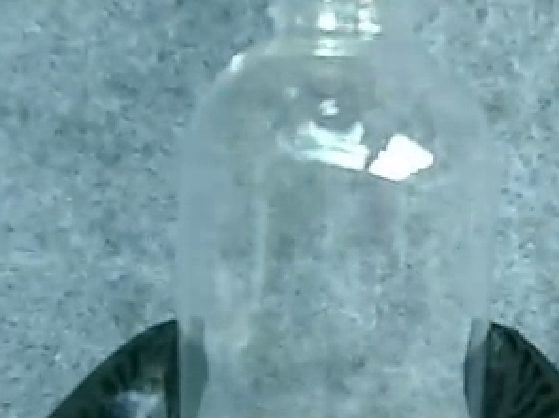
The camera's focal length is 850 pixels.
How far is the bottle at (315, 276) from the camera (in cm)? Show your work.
Real span: about 5.5 cm
Opposite edges: (179, 276), (488, 277)
Span in pixels = sqrt((488 - 179)^2 + (277 - 276)^2) = 309 px
Depth = focal length * real span / span in pixels = 850 * 5.5 / 309 = 15.1 cm
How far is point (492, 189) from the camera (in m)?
0.151
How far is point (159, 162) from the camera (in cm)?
14.9
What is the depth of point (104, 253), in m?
0.153
